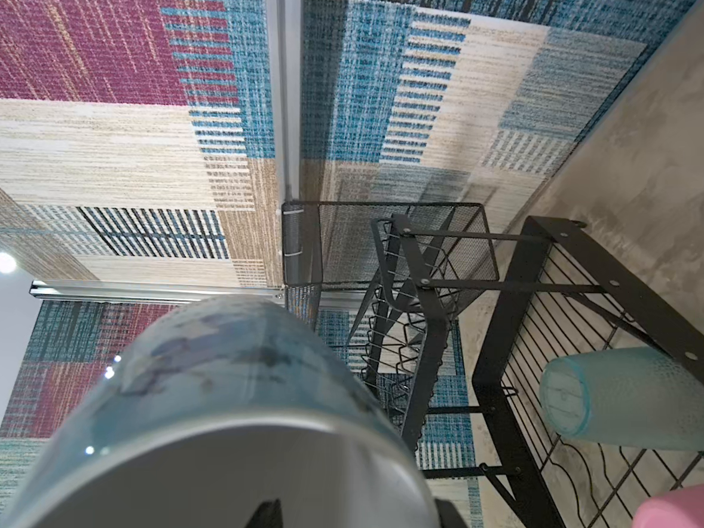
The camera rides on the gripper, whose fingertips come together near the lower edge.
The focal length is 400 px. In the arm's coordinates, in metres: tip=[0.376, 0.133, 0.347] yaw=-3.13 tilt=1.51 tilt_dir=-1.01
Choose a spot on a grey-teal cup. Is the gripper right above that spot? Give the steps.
Grey-teal cup: at (637, 397)
Where the gripper would land: right of the image
Gap right in the image ≈ -0.160 m
Gap up in the image ≈ 0.091 m
Image right, in the arm's axes = (cos(yaw), sin(yaw)) = (cos(-3.13), sin(-3.13)) = (-1.000, -0.012)
Image up, in the arm's axes = (-sin(yaw), cos(yaw)) = (0.012, -1.000)
Move = gap right × image right + gap up × image up = -0.160 × (-1.000, -0.012) + 0.091 × (0.012, -1.000) = (0.161, -0.089) m
New position = tip + move = (0.376, 0.133) + (0.161, -0.089) = (0.537, 0.044) m
Distance to move = √(0.161² + (-0.089)²) = 0.184 m
Lined up (within 0.02 m)? 0.184 ≥ 0.02, so no
